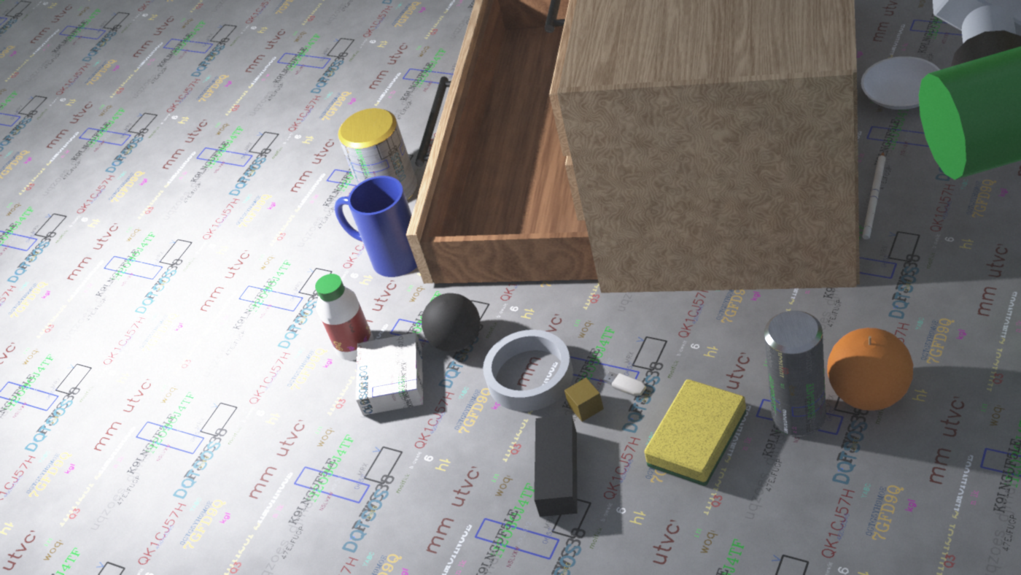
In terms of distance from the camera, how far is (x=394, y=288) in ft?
5.070

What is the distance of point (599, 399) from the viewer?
134.5 cm

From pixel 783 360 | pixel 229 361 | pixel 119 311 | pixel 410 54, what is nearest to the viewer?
pixel 783 360

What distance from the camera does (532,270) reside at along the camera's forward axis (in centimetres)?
148.4

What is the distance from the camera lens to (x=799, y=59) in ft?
4.045

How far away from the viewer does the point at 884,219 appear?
4.803 ft

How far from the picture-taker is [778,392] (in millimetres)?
1246

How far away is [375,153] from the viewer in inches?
62.16

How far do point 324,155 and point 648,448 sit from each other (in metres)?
0.694

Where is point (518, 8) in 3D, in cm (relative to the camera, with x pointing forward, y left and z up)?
(181.6, -1.2, 38.9)

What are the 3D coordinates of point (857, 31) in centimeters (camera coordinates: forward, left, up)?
(170.5, -45.4, 33.6)

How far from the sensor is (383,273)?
5.116ft

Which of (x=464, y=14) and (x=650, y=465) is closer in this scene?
(x=650, y=465)

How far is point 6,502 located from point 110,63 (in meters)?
0.828

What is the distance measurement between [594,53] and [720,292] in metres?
0.312

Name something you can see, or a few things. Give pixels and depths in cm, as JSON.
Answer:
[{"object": "mug", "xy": [381, 225], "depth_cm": 149.8}, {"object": "USB stick", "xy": [625, 384], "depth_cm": 136.6}]

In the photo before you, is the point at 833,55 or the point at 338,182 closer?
the point at 833,55

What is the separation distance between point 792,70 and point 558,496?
462 millimetres
